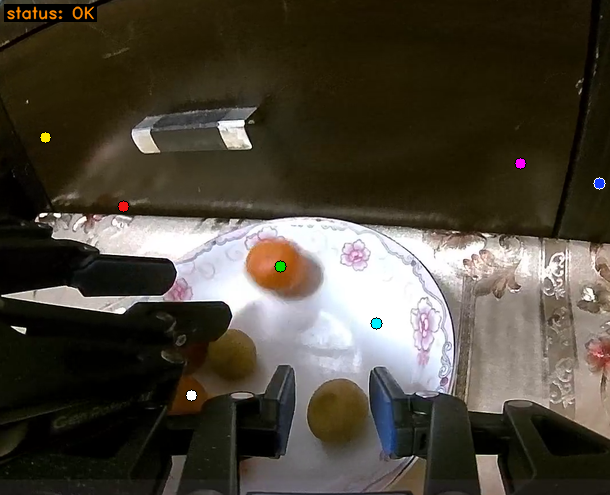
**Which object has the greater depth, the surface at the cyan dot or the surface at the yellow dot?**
The surface at the yellow dot.

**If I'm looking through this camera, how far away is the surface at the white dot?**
About 191 mm.

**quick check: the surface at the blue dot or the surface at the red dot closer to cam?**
The surface at the blue dot.

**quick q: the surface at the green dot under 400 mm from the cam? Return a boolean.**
True

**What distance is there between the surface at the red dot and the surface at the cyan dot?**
About 252 mm.

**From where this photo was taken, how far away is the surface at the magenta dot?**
About 210 mm.

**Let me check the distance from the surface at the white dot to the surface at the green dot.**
About 86 mm.

